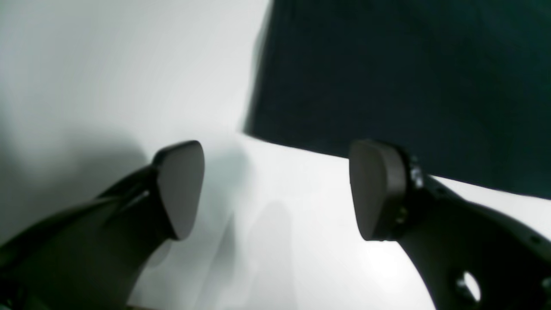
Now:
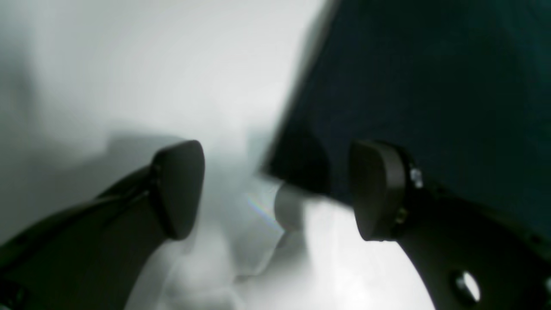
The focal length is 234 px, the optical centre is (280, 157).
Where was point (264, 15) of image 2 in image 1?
[247, 36]
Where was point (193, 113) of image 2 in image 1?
[213, 108]
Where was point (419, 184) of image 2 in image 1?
on the gripper
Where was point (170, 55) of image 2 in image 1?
[192, 75]
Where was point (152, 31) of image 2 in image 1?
[179, 62]
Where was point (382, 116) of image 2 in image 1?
[342, 88]
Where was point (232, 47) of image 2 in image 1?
[230, 62]
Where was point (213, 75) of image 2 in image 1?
[221, 82]
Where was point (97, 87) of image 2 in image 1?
[154, 102]
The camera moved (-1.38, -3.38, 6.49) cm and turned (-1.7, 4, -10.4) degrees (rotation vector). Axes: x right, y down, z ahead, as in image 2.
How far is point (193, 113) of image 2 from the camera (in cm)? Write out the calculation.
In image 1: (213, 108)
Lens distortion: small
Without the rotation = (213, 108) rotated by (1.7, -4, 10.4) degrees = (205, 86)
Shift in y = 86 − 113 = -27 px
Pixels from centre = 86 − 157 = -71 px
Depth = (focal length × move down − pixels from centre × move ahead) / shift = (234 × (-3.38) − (-71) × 6.49) / (-27) = (-790.92 − (-460.79)) / (-27) = -330.13 / (-27) = 12.2 cm
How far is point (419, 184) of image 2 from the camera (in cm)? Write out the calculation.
In image 1: it moves with the camera, so can't triangulate
Depth by eye ≈ 6.9 cm
